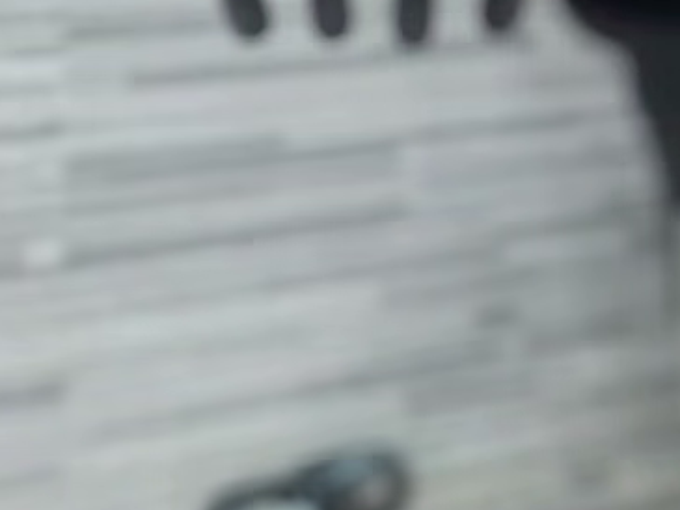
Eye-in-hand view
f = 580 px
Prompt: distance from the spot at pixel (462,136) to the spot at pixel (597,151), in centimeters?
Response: 13.9

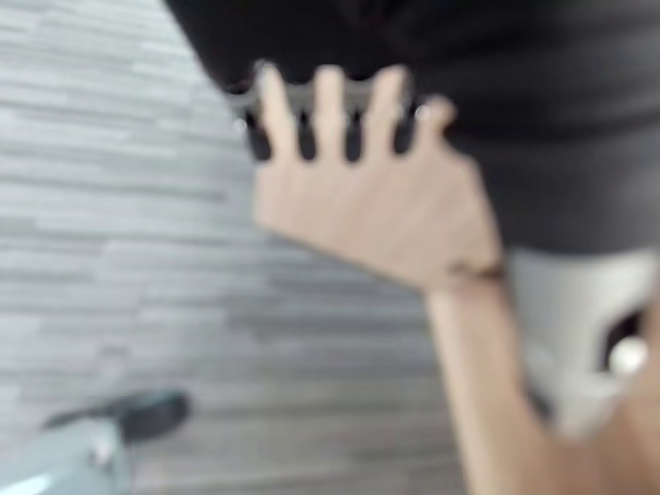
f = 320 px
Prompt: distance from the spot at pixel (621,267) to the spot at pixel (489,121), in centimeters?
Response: 4.4

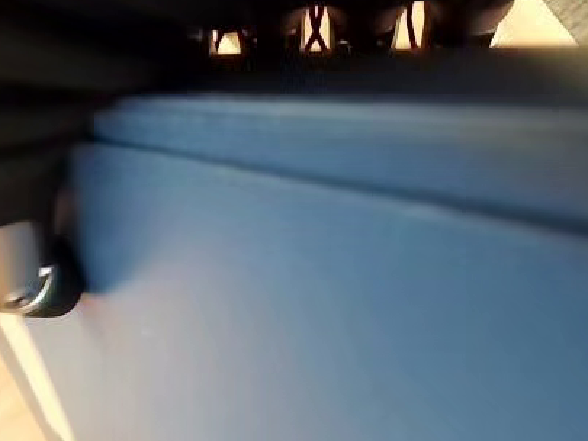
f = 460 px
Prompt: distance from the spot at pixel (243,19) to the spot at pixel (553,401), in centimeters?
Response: 5.8

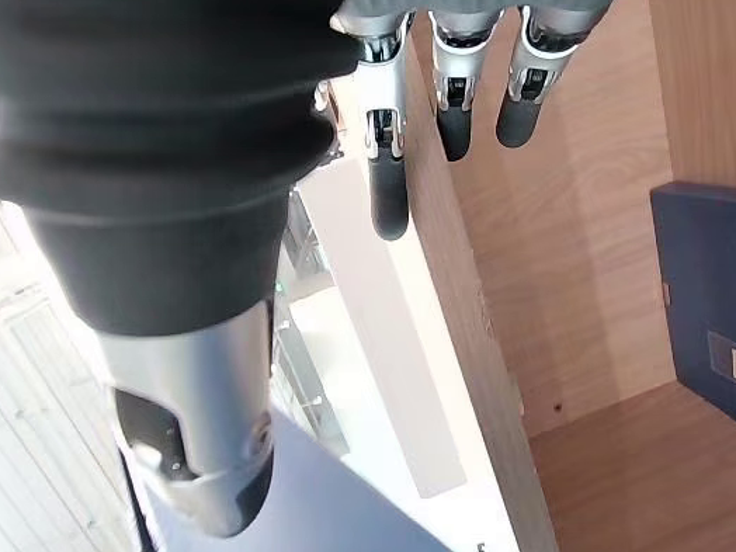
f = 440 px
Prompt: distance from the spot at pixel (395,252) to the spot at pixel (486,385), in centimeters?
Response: 6.2

